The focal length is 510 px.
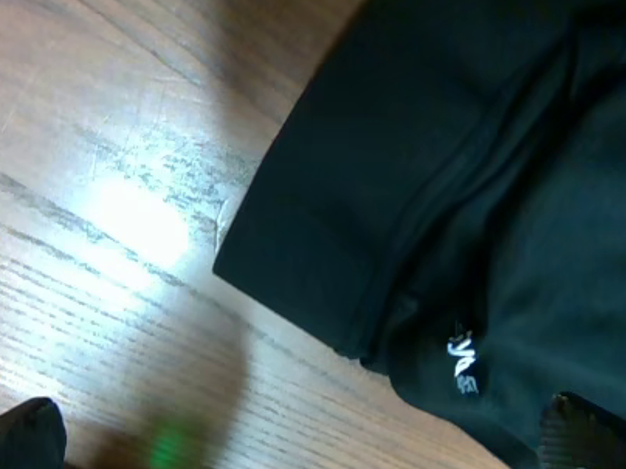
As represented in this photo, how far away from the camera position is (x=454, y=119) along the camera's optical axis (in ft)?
0.64

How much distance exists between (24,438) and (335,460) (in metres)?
0.20

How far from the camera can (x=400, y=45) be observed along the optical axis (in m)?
0.19

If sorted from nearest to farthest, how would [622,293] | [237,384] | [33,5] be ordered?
[33,5]
[622,293]
[237,384]

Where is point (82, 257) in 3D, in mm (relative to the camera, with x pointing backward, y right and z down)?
(-206, -96, 10)

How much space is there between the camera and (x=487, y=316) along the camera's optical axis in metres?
0.19

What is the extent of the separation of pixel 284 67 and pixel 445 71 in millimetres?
60

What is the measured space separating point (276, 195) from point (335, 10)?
7.2 centimetres

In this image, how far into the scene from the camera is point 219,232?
0.21 metres

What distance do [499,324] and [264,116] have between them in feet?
0.40

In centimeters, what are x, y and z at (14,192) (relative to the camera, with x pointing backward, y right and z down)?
(-19.4, -11.7, -1.6)

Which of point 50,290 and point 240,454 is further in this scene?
point 240,454

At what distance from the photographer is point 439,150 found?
197mm

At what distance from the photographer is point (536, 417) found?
216 mm

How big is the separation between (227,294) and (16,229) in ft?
0.29

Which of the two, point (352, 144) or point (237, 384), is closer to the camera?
point (352, 144)

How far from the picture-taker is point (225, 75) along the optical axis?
7.34 inches

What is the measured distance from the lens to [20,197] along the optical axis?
195 millimetres

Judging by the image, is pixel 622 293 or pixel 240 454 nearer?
pixel 622 293

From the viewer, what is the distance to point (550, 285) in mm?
193

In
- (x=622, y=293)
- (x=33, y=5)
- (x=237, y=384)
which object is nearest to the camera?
(x=33, y=5)

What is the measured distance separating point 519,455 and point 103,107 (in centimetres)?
23.5

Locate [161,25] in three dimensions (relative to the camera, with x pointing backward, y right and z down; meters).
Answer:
(-0.179, -0.054, -0.074)
